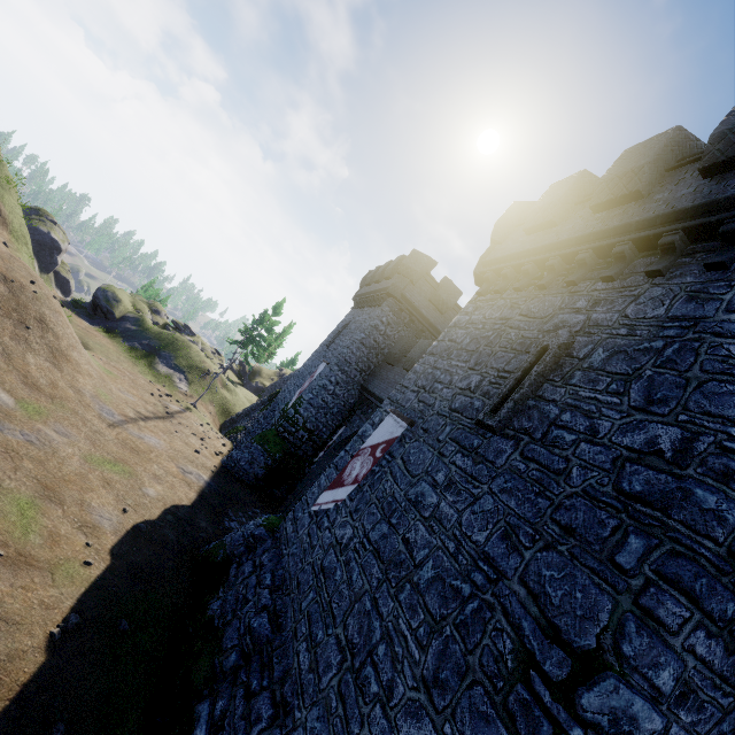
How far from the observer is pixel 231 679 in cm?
786

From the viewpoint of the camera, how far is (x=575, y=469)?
5570 mm

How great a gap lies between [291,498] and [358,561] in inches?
526

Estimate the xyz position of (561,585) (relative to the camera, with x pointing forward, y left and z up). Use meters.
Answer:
(4.64, -2.44, -2.75)

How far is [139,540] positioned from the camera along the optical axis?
11.3 m

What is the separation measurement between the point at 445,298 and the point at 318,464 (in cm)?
1264

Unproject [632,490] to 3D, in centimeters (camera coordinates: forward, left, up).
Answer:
(476, -343, -160)

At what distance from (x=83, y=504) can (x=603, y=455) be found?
13.5 metres

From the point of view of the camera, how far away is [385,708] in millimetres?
5281

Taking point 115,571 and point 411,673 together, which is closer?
point 411,673

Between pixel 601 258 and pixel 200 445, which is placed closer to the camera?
pixel 601 258

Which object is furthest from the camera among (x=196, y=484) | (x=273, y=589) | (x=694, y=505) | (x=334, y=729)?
(x=196, y=484)

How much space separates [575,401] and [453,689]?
4710 mm

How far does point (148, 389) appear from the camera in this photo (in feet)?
79.4

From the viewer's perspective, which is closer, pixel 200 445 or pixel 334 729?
pixel 334 729

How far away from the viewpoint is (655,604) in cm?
391

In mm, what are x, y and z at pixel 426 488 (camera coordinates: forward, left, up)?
(7910, -1273, -2608)

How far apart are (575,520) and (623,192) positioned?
778 cm

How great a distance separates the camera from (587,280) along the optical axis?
863 cm

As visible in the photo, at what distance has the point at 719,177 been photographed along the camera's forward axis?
686cm

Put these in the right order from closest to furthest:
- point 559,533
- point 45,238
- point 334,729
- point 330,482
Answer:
point 559,533
point 334,729
point 330,482
point 45,238

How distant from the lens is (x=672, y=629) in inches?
151

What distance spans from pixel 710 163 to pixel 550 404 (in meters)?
5.43
